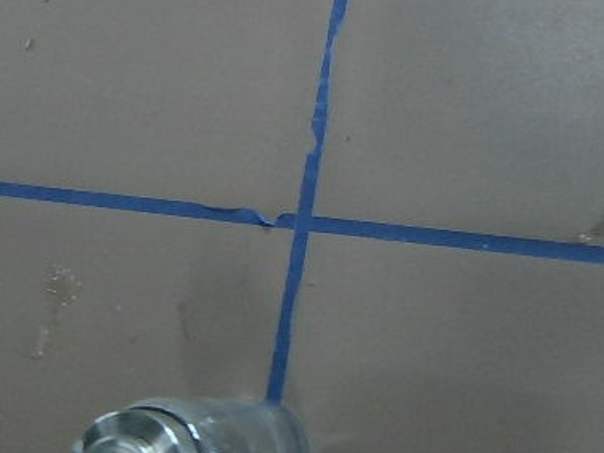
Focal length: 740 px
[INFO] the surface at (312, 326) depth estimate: 45.4 centimeters.
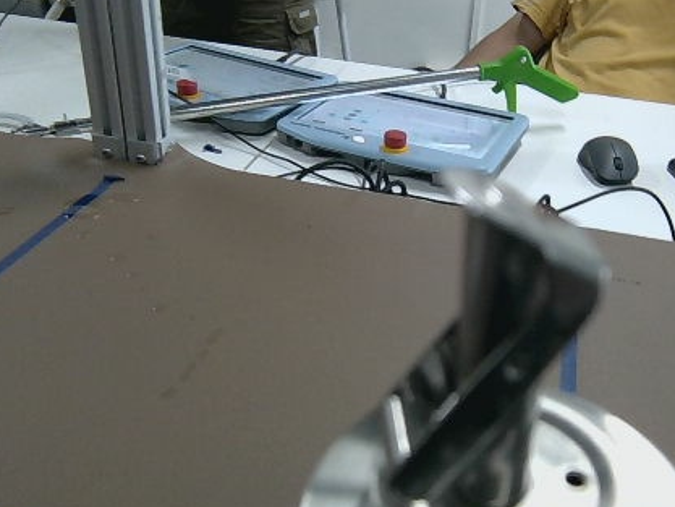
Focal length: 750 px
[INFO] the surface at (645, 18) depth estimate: 142.0 centimeters.
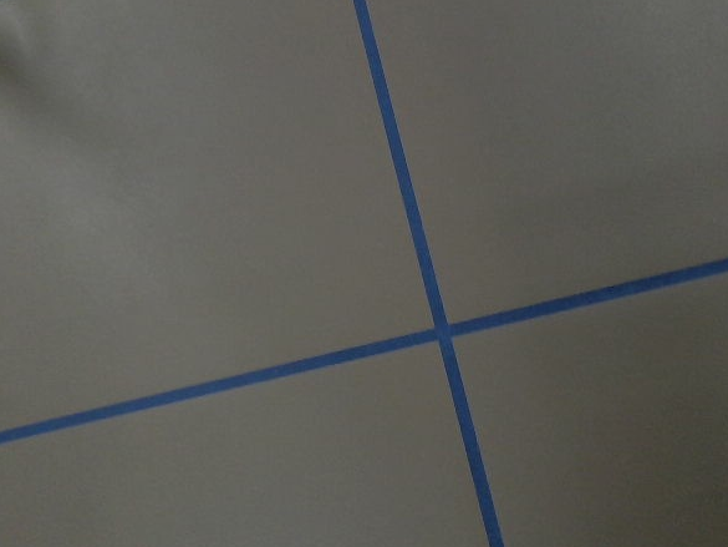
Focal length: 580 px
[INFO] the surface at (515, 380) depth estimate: 41.3 centimeters.
